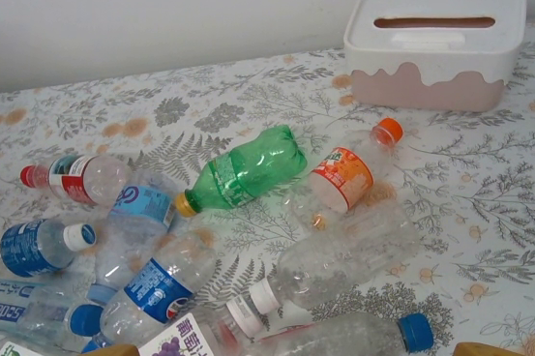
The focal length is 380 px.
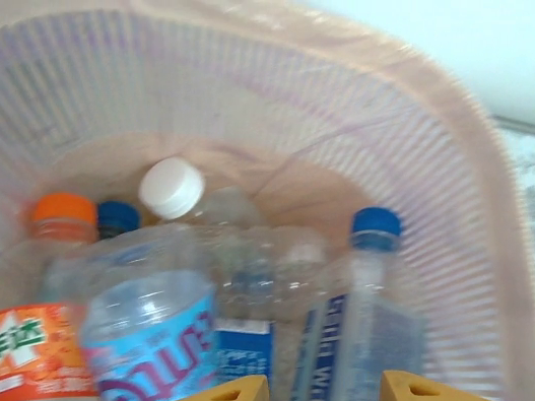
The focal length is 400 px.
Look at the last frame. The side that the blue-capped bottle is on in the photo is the right.
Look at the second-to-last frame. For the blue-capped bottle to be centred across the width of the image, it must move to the right.
